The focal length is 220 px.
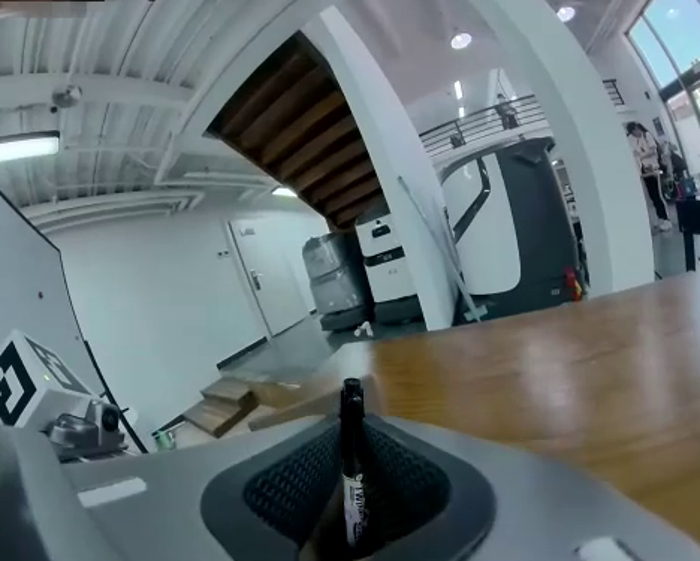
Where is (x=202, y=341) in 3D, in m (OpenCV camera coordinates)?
(-1.857, 0.743, 2.497)

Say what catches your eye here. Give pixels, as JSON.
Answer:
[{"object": "black marker", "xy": [353, 489]}]

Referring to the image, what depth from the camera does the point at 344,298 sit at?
7.191 feet

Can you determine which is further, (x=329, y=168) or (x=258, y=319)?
(x=258, y=319)

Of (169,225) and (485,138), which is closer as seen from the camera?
(169,225)

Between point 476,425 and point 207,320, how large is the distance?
3.135 metres

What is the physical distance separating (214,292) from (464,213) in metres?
2.974

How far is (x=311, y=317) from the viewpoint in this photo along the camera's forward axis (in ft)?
12.188

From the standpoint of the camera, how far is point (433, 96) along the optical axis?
393.9 centimetres

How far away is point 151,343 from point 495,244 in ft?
10.714

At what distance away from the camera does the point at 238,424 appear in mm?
1689

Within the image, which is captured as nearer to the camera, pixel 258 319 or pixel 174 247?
pixel 174 247

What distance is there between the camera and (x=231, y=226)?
3160mm

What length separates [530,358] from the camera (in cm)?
28.9

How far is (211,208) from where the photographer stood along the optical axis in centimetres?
296.4

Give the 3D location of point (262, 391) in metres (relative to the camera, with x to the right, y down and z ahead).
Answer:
(-0.780, 0.968, 1.792)

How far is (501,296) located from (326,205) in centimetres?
223.8

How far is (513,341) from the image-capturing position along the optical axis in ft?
1.151
